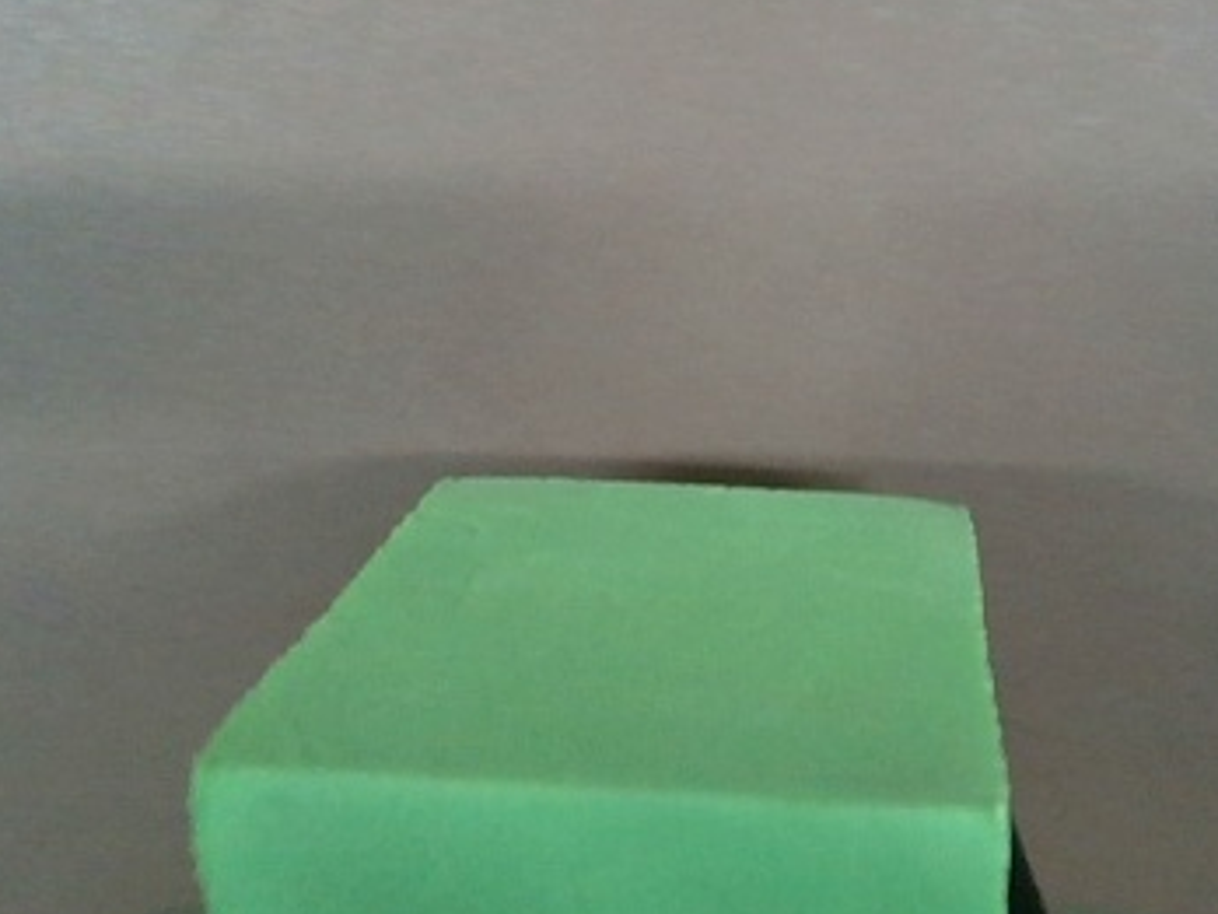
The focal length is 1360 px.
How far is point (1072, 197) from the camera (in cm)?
17.0
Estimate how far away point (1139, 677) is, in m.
0.182
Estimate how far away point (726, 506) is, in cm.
14.9
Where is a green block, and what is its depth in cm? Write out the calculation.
Pixel: (645, 747)
Endpoints: (216, 737), (1003, 766)
Size in the image = sqrt((1003 - 216)**2 + (766 - 737)**2) = 788 px
True size ~ 5.8 cm
Depth = focal length * true size / size in the image = 1360 * 5.8 / 788 = 10.0 cm
